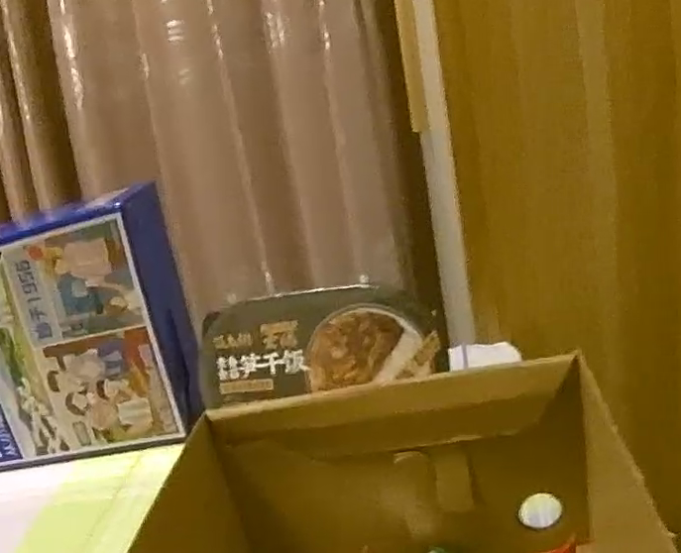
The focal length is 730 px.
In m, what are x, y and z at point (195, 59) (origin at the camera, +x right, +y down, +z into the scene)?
(-0.296, -0.439, 1.432)

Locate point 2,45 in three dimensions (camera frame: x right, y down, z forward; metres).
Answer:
(-0.718, -0.514, 1.406)

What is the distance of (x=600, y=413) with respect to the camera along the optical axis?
324 millimetres

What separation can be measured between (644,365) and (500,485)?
15.60 inches

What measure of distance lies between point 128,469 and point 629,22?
0.60 metres

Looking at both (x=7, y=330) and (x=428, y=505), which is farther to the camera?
(x=7, y=330)

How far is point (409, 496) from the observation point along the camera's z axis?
0.40 m

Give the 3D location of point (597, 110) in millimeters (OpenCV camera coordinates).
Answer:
(228, -160, 646)

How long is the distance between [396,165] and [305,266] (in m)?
0.27

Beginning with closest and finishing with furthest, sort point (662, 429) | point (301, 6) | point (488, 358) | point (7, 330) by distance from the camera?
point (7, 330), point (488, 358), point (662, 429), point (301, 6)

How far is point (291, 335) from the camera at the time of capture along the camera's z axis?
57.9 cm

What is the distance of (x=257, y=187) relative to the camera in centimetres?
148.7

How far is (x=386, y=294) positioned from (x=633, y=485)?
0.31 m

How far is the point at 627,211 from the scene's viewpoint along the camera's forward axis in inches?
26.41

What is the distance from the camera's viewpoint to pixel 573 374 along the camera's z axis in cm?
36.6

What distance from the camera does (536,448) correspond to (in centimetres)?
38.2

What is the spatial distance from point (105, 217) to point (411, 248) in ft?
3.19

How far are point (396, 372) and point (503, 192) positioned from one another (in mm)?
222

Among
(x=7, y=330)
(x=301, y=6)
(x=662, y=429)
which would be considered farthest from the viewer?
(x=301, y=6)

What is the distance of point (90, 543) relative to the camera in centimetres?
52.8

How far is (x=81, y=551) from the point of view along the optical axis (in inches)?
20.47

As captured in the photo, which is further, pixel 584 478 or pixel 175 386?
pixel 175 386

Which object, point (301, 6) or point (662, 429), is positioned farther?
point (301, 6)
